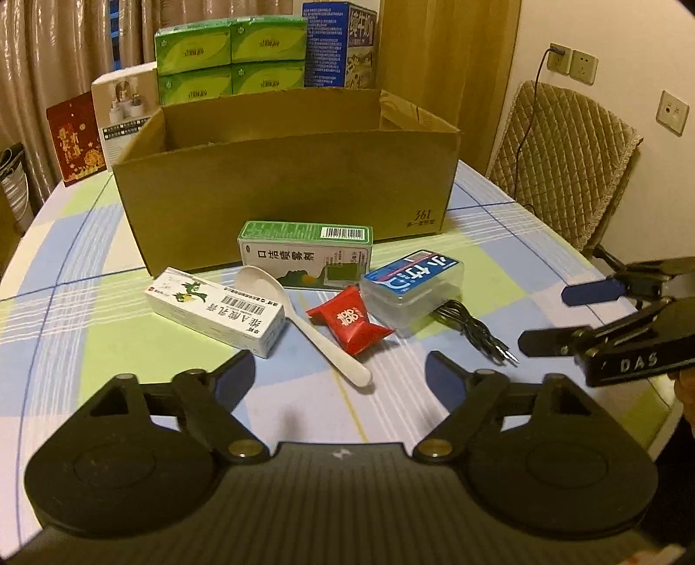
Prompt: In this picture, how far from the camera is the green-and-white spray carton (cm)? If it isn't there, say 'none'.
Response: 29.2cm

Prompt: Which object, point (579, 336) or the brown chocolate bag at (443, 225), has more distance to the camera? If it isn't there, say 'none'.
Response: none

